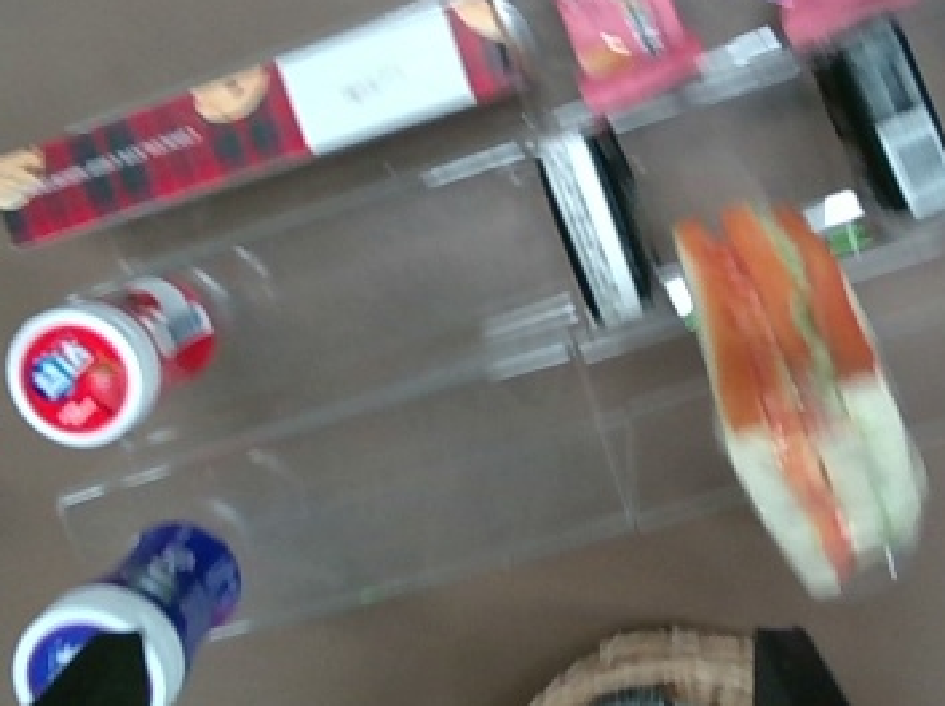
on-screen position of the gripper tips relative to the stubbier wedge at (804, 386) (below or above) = below
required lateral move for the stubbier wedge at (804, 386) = right
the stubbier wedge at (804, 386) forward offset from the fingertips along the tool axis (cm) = 14.8
